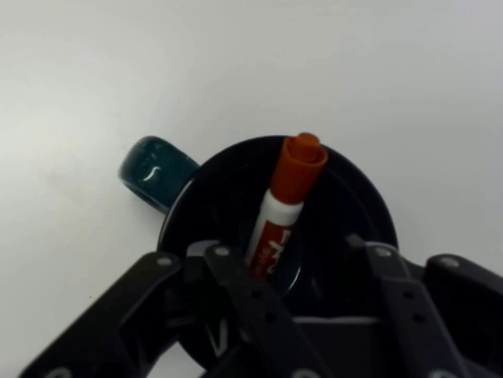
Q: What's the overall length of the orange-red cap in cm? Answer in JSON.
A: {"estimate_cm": 2.9}
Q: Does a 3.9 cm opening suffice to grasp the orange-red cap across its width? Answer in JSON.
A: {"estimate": true}
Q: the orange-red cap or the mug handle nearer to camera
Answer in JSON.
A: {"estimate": "orange-red cap"}
